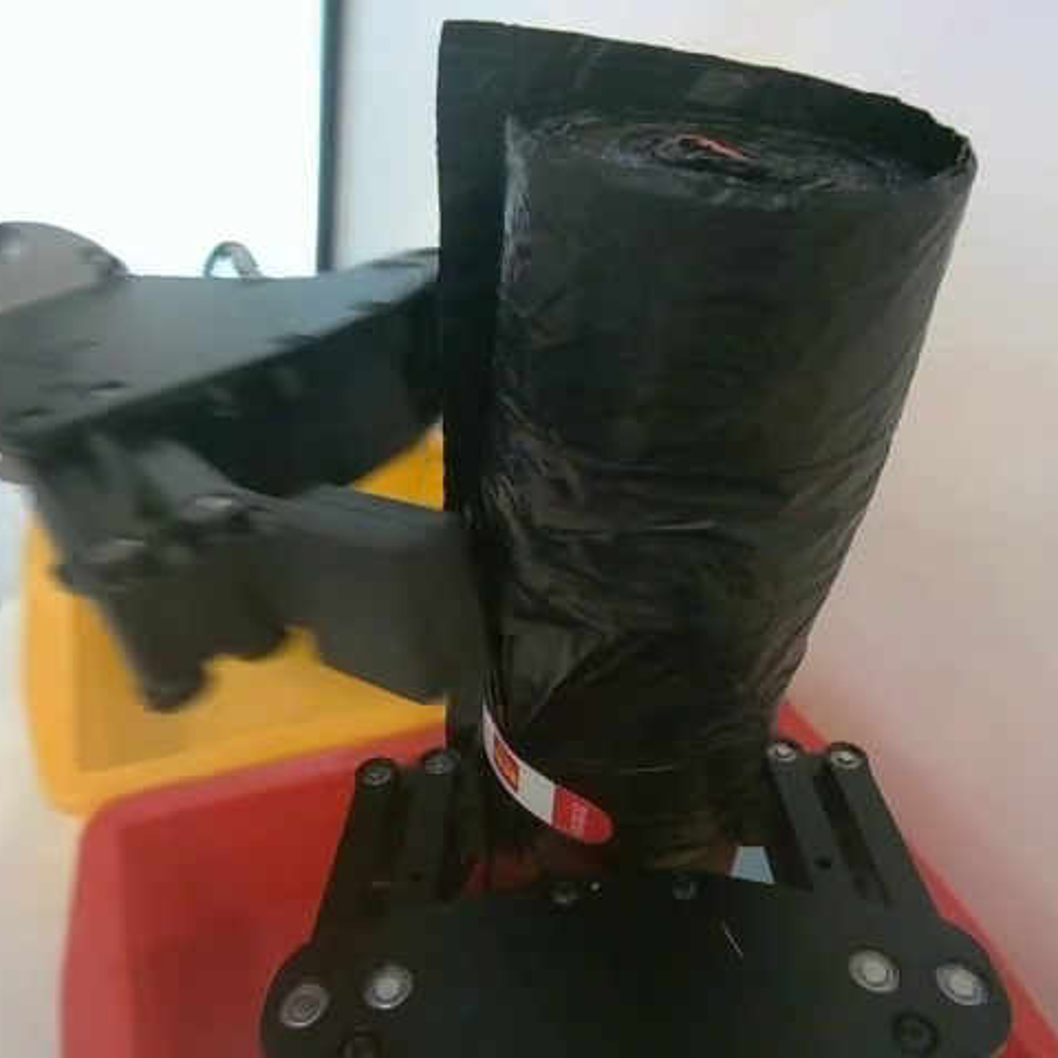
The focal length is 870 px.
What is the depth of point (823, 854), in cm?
12.7
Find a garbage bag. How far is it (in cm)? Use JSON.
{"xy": [695, 247], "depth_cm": 7.3}
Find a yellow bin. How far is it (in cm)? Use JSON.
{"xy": [98, 759], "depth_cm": 26.8}
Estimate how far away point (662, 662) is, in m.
0.104
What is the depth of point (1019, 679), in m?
0.280
